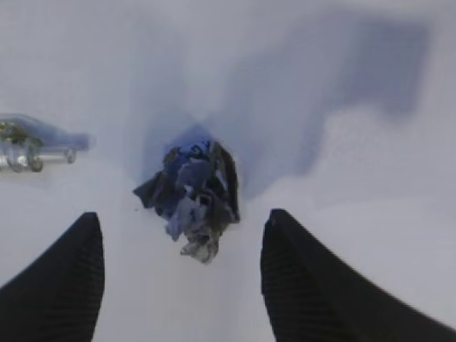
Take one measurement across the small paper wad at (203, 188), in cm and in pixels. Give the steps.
True size ≈ 3.1 cm
Edge pixels: (166, 233), (231, 155)
Apparent size = √((231 - 166)² + (233 - 155)²) = 102 px
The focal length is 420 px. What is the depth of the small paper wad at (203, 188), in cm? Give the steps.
Depth = focal length · true size / apparent size = 420 · 3.1 / 102 = 12.8 cm
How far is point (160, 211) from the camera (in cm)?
12.6
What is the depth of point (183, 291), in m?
0.157
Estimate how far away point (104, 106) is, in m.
0.132
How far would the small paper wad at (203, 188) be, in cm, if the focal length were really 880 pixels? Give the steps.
Depth = focal length · true size / apparent size = 880 · 3.1 / 102 = 26.7 cm
